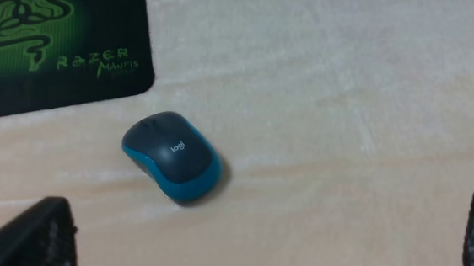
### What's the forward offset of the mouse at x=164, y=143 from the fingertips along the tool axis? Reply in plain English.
The mouse at x=164, y=143 lies ahead of the gripper tips, along the gripper axis, by 26 centimetres.

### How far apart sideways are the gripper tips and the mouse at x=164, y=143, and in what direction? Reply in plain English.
The left-right offset of the mouse at x=164, y=143 with respect to the end effector is 7 centimetres to the left.

